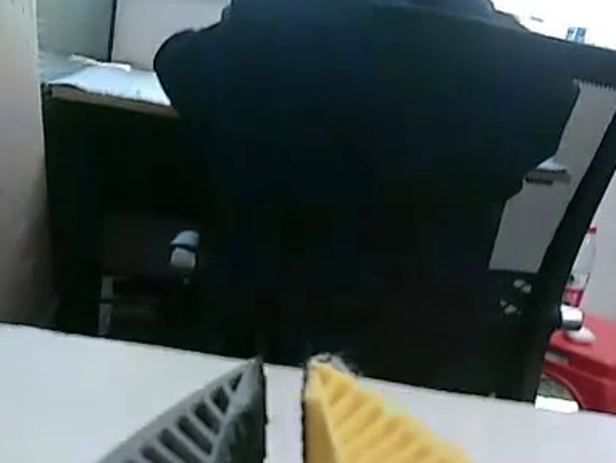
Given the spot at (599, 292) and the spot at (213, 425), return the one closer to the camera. spot at (213, 425)
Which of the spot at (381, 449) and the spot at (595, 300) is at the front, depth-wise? spot at (381, 449)
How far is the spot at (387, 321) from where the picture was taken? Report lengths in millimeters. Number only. 838
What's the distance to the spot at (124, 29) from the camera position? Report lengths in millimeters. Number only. 2131
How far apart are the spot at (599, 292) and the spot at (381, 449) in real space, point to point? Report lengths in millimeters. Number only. 2445
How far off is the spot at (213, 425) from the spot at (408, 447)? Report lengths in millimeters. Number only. 29
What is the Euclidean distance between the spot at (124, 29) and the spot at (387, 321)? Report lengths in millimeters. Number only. 1594
